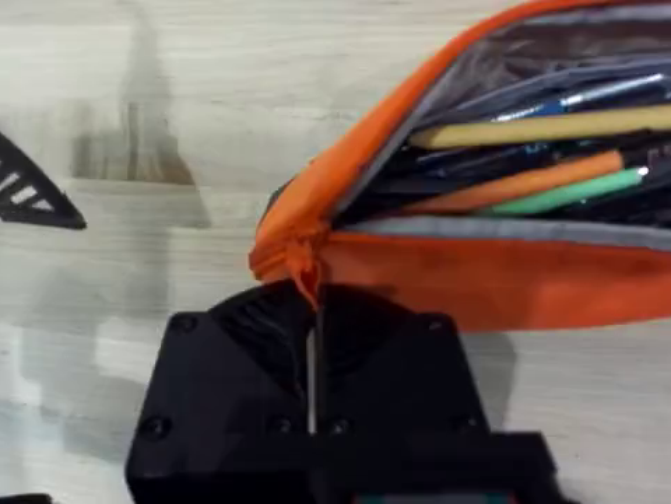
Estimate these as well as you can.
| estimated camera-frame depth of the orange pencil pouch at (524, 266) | 19 cm. |
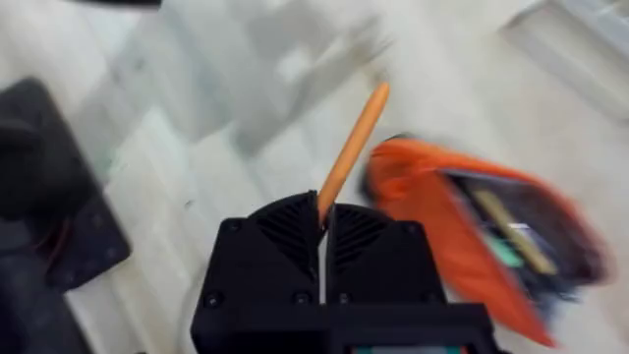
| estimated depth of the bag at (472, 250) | 30 cm. |
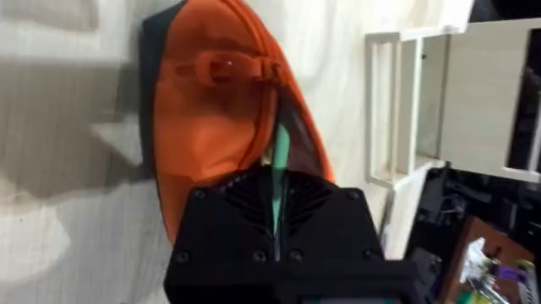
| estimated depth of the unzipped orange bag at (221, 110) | 18 cm. |
